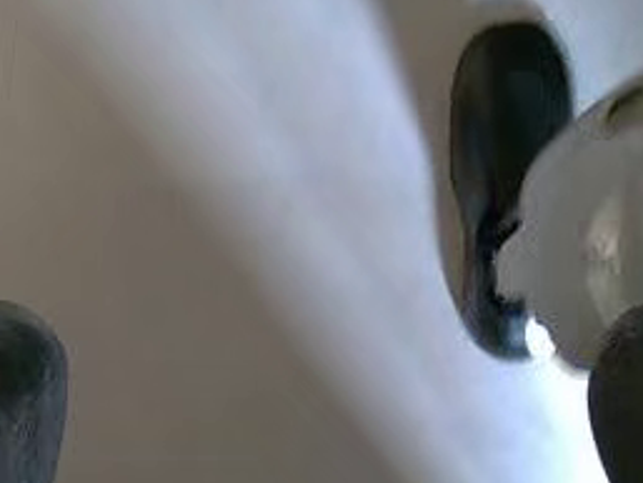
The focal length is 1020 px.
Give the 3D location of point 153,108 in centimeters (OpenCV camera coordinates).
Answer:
(-10.0, -7.8, 60.4)

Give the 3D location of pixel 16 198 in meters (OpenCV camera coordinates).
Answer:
(-0.188, -0.026, 0.619)

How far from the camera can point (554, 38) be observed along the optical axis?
0.588 meters

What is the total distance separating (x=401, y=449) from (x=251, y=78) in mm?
242

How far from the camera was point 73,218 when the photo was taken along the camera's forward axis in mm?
618

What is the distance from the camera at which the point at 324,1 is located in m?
0.590

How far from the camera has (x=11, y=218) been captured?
621 millimetres

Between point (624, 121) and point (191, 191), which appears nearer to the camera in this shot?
point (624, 121)

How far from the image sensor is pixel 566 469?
0.626m

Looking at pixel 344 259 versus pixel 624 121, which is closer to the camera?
pixel 624 121

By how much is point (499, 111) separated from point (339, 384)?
189 mm

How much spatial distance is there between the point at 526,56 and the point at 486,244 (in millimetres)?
105

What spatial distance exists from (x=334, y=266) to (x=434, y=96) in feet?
0.376

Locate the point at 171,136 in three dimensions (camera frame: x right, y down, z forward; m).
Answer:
(-0.090, -0.062, 0.606)

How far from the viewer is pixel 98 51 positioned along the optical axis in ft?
1.971

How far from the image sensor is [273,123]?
602 mm

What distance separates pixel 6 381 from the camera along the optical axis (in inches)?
3.09

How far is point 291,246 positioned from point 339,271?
32mm

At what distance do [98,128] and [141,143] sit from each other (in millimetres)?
27

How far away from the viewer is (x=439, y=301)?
24.16 inches
